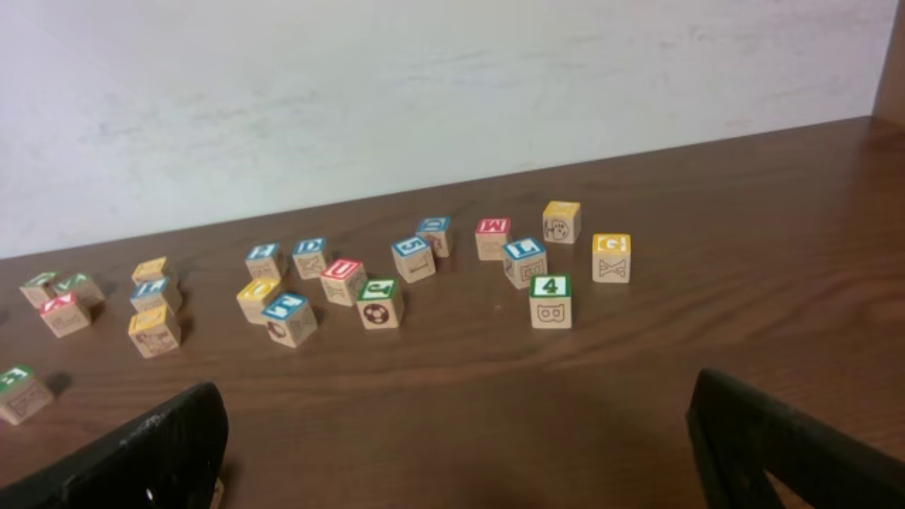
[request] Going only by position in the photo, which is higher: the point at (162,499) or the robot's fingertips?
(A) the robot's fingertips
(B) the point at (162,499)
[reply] A
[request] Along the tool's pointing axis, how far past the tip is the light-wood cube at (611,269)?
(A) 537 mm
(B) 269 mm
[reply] B
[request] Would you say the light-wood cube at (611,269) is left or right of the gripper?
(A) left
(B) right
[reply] B
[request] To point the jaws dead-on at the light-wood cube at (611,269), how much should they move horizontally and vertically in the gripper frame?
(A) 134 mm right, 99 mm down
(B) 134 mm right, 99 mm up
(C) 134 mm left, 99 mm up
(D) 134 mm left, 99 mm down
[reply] A
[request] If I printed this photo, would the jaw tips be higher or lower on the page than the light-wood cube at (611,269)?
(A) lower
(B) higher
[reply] A
